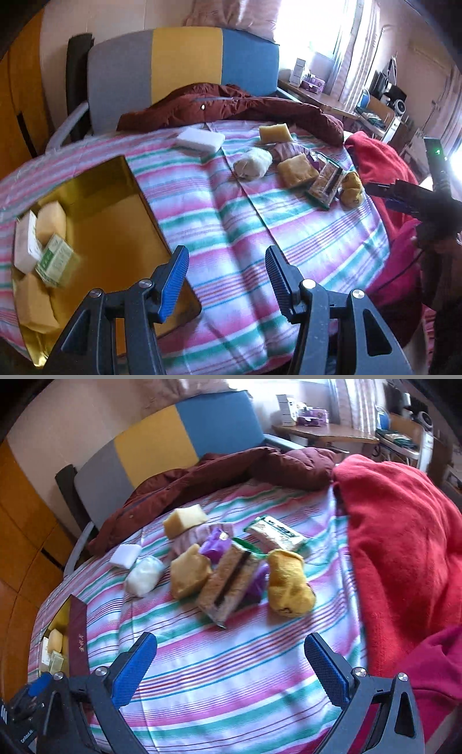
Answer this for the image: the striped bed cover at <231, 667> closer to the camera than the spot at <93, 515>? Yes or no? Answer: Yes.
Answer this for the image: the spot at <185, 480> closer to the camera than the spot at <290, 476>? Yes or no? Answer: No.
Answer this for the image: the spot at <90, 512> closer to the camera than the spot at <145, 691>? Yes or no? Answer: No.
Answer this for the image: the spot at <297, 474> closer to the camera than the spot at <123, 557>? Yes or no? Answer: Yes.
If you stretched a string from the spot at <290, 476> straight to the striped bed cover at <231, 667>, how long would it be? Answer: 365mm.
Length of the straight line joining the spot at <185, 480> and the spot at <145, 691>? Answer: 452mm.
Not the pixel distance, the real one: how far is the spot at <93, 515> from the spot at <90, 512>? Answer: 31mm.
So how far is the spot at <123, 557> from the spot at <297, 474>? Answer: 414mm.
